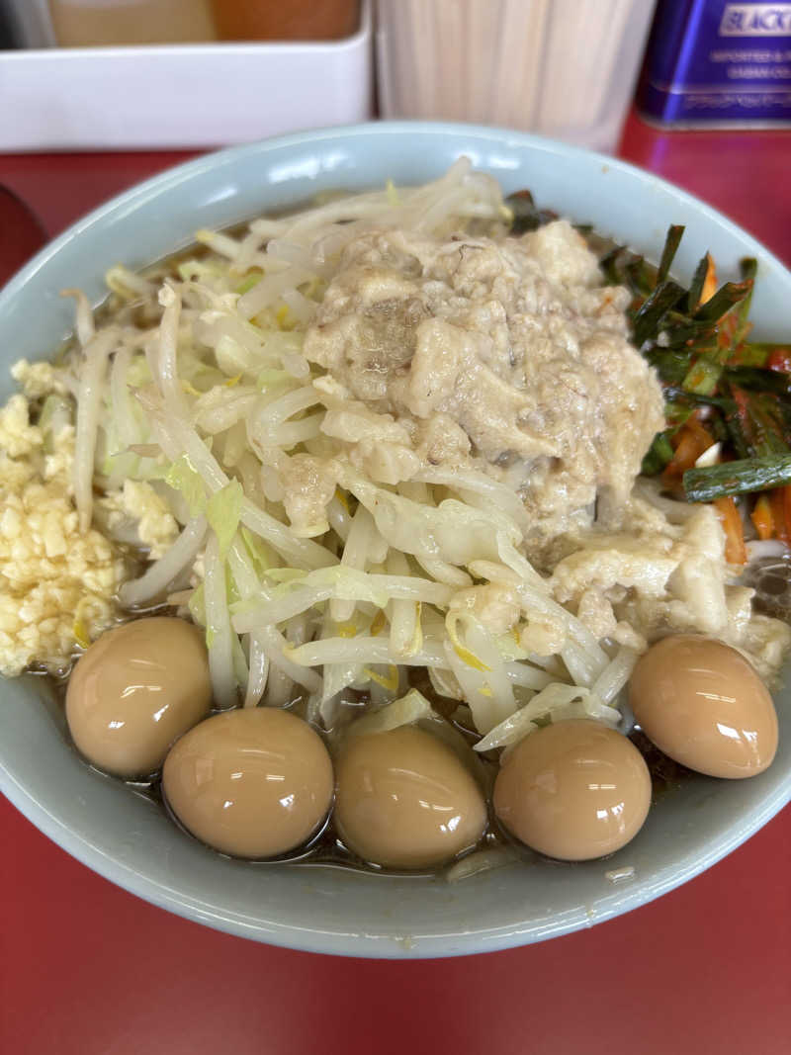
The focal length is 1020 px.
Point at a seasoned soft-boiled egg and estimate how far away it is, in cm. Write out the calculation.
Location: (249, 781)
Endpoints: (162, 778), (331, 785)
Size in the image = sqrt((331 - 162)^2 + (785 - 778)^2) = 169 px
Real size ≈ 3.2 cm
Depth = focal length * real size / size in the image = 1020 * 3.2 / 169 = 19.3 cm
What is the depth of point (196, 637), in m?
0.215
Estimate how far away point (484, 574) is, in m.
0.203
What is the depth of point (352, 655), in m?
0.208
